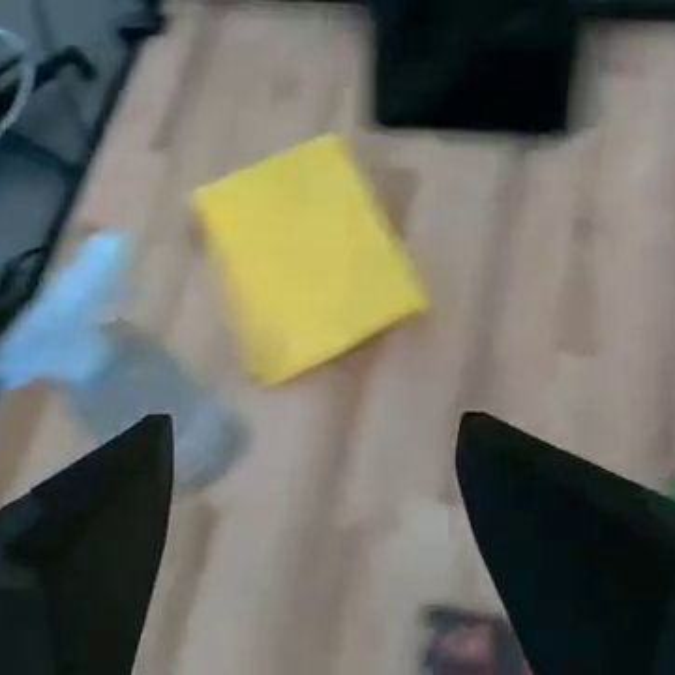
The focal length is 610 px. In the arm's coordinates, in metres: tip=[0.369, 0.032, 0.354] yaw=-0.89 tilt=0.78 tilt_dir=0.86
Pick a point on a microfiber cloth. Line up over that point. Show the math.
Microfiber cloth: pixel (319, 282)
Spot straight below the gripper: (364, 564)
Offset right in the picture: about -0.023 m
Offset up in the picture: about 0.221 m
Picture right, in the arm's axes = (cos(yaw), sin(yaw)) = (cos(-0.89), sin(-0.89)) = (0.629, -0.777)
Picture up, in the arm's axes = (-sin(yaw), cos(yaw)) = (0.777, 0.629)
Move = offset right * picture right + offset up * picture up = -0.023 * (0.629, -0.777) + 0.221 * (0.777, 0.629) = (0.157, 0.157) m
Goal = tip + move = (0.369, 0.032) + (0.157, 0.157) = (0.526, 0.189) m
Distance to move = sqrt(0.157^2 + 0.157^2) = 0.222 m
Lined up before moving (within 0.02 m)? 0.222 >= 0.02, so no
